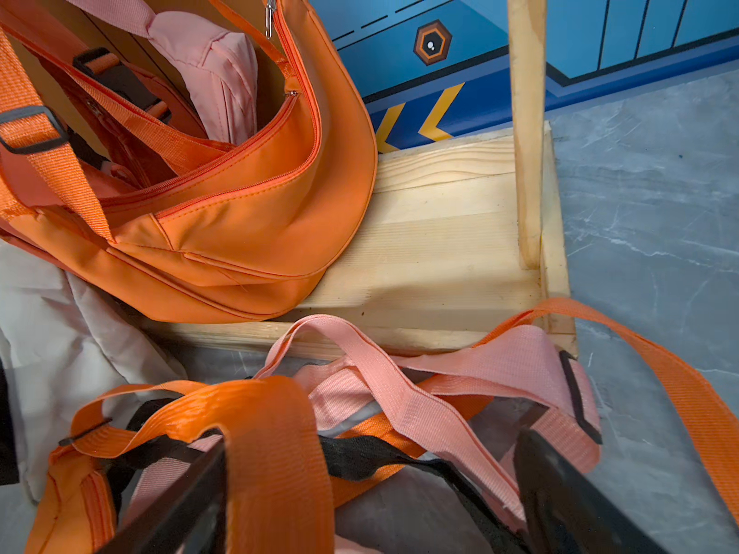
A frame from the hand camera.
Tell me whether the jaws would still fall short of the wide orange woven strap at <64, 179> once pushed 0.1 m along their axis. yep
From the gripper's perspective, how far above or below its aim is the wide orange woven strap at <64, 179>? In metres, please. up 0.048 m
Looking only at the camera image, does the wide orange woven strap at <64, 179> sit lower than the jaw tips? nope
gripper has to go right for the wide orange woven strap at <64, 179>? nope
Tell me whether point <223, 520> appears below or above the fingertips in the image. below
